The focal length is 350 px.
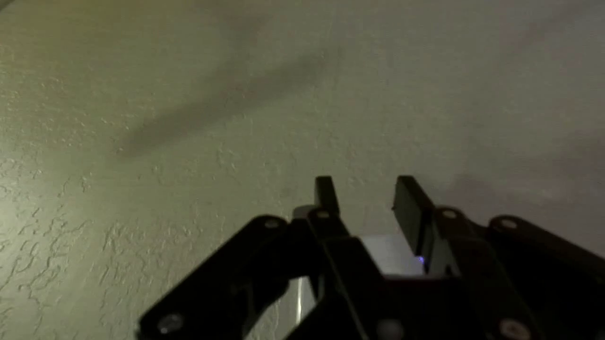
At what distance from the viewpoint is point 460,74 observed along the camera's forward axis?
28.8 centimetres

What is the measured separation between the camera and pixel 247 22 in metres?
0.470

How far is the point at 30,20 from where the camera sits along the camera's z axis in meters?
0.820

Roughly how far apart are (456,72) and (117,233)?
0.315m

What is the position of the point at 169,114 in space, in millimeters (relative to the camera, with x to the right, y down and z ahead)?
(-149, -62, 384)

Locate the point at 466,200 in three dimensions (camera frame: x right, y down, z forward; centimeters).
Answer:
(10.2, 1.8, 21.8)

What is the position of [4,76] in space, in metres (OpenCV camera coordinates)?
(-0.536, -0.169, 0.622)

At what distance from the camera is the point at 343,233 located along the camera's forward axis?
0.115 meters

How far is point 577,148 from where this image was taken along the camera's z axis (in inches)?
8.54

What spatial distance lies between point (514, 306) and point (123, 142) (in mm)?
393

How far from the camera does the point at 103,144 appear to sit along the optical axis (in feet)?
1.272

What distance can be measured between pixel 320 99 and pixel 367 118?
5.6 cm

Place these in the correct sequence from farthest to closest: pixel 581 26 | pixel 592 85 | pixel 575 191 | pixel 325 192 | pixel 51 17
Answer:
pixel 51 17, pixel 581 26, pixel 592 85, pixel 575 191, pixel 325 192

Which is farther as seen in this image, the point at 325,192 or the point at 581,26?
the point at 581,26

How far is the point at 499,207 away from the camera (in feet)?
0.686

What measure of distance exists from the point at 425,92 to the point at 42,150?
1.437ft

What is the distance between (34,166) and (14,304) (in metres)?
0.186

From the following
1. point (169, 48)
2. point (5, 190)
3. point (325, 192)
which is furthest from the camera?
point (169, 48)

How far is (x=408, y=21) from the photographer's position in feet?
1.170

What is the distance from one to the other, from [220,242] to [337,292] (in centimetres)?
18.4

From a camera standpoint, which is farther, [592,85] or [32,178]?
[32,178]

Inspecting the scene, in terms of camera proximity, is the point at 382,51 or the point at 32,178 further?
the point at 32,178

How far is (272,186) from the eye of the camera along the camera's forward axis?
273mm
